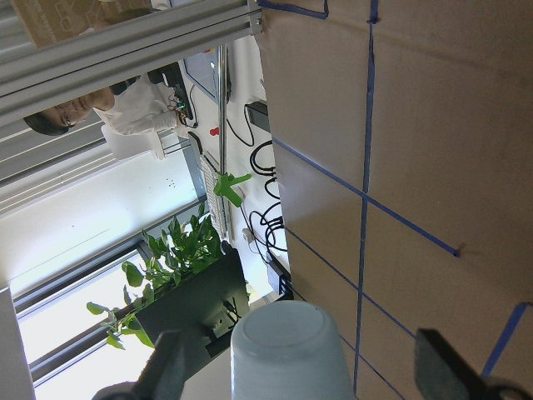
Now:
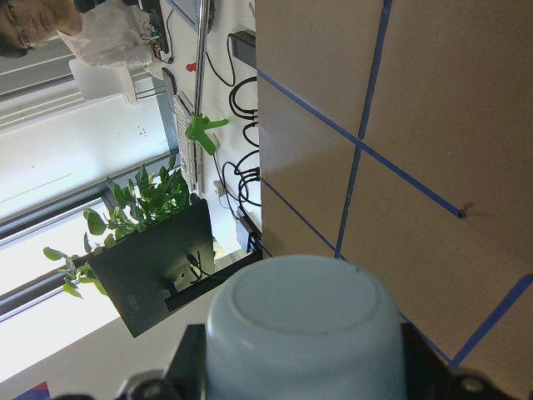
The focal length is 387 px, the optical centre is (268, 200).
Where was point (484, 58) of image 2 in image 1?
[450, 129]
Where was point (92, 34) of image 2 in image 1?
[123, 108]
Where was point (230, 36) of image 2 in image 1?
[246, 106]
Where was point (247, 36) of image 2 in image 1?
[261, 106]
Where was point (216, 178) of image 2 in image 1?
[245, 226]
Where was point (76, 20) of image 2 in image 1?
[109, 98]
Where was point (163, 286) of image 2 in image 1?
[203, 333]
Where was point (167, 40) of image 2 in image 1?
[191, 109]
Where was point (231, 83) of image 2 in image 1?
[250, 144]
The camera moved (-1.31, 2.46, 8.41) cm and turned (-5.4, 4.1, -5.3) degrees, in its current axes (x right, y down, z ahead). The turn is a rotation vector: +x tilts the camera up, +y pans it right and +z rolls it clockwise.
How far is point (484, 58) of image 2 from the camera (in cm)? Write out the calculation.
In image 1: (450, 129)
Lens distortion: small
Corrected for the turn = (450, 129) rotated by (5.4, -4.1, 5.3) degrees = (428, 109)
Parallax in x = 428 - 484 = -56 px
Pixels from centre = 428 - 268 = 160 px
Depth = (focal length · move right - pixels from centre · move ahead) / parallax = (387 · (-1.31) - 160 · 8.41) / (-56) = (-506.97 - 1345.6) / (-56) = -1852.57 / (-56) = 33.1 cm
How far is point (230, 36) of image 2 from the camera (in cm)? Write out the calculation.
In image 1: (246, 106)
Lens distortion: small
Corrected for the turn = (246, 106) rotated by (5.4, -4.1, 5.3) degrees = (228, 63)
Parallax in y = 63 - 36 = 27 px
Pixels from centre = 63 - 200 = -137 px
Depth = (focal length · move down - pixels from centre · move ahead) / parallax = (387 · 2.46 - (-137) · 8.41) / 27 = (952.02 - (-1152.17)) / 27 = 2104.19 / 27 = 77.9 cm
